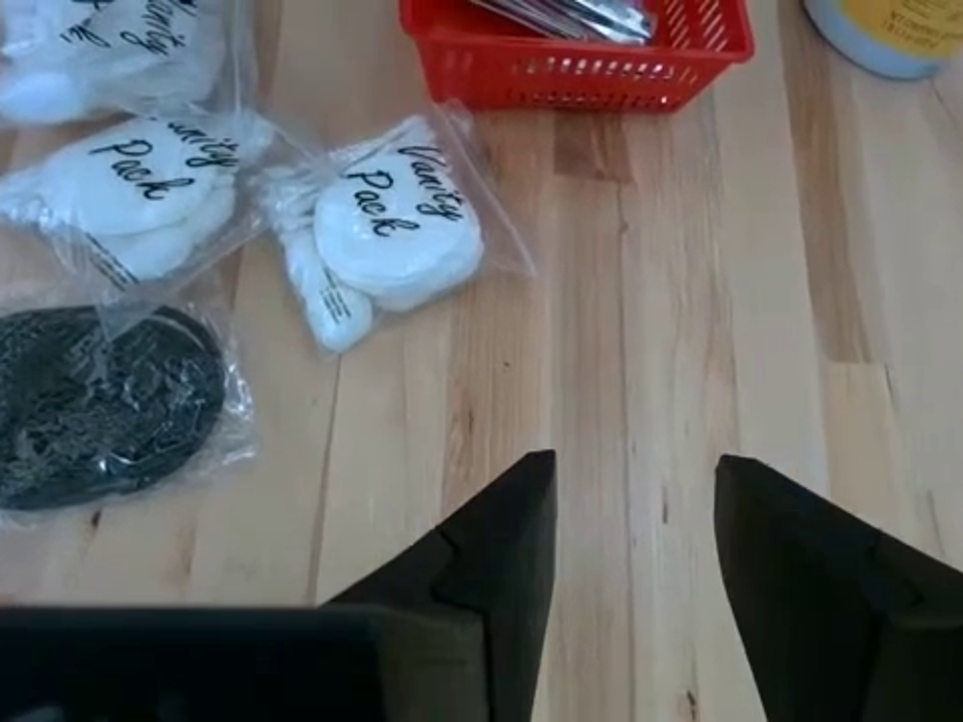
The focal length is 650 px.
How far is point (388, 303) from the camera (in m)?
0.259
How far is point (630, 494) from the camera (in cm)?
27.7
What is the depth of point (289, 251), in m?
0.257
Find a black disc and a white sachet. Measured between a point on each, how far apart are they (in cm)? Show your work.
Black disc: pixel (77, 412), depth ≈ 22.9 cm
White sachet: pixel (129, 193), depth ≈ 23.4 cm
Difference in the image plane ≈ 8.0 cm
Depth difference = 23.4 - 22.9 = 0.5 cm
Straight-line distance = √(difference in the image plane² + depth difference²) = √(8.0² + 0.5²) = 8.0 cm
